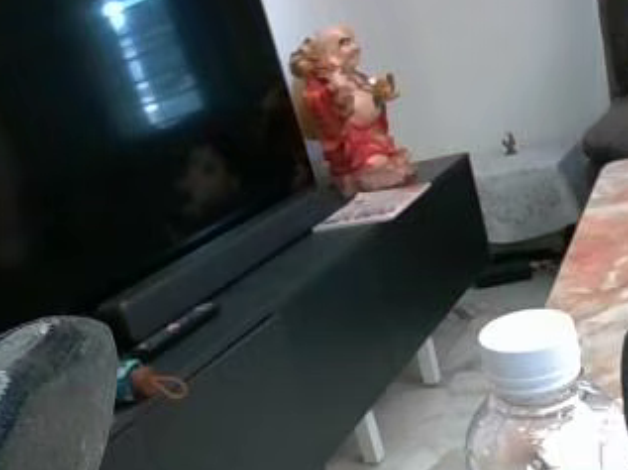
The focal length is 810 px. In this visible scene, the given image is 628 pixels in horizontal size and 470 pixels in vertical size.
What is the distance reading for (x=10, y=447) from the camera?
0.066 m

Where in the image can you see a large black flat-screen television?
(78,112)

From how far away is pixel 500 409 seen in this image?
251mm

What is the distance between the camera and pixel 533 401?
24.1 centimetres

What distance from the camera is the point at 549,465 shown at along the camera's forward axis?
23.9cm

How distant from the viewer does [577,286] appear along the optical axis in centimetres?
61.6
